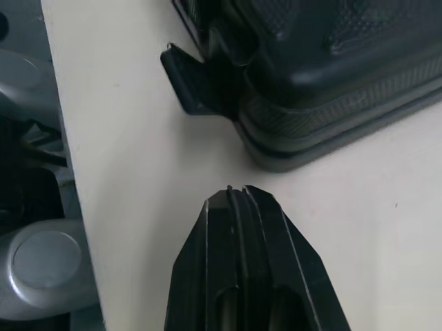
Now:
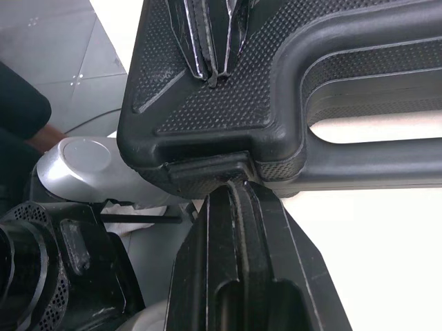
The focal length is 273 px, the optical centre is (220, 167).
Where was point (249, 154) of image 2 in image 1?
moved
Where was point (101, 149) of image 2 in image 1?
[29, 66]
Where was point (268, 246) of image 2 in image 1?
on the gripper
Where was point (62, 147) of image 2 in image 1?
out of view
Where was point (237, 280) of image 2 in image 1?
on the gripper
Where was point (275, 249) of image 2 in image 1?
on the gripper
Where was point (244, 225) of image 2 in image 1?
on the gripper
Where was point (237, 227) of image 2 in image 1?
on the gripper
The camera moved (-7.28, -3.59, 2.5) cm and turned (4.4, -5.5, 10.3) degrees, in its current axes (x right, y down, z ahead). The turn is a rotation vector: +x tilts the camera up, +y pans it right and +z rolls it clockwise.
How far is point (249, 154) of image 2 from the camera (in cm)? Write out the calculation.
Same point in image 1: it moved, so can't triangulate
Estimated depth: about 8.9 cm
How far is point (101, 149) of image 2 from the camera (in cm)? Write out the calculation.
Same point in image 1: (29, 66)
Lens distortion: small
Corrected for the turn = (29, 66) rotated by (-4.4, 5.5, -10.3) degrees = (57, 125)
Parallax in x = 57 - 101 = -44 px
Pixels from centre = 57 - 220 = -163 px
Depth = (focal length * move right - pixels from centre * move ahead) / parallax = (273 * (-7.28) - (-163) * 2.5) / (-44) = (-1987.44 - (-407.5)) / (-44) = -1579.94 / (-44) = 35.9 cm
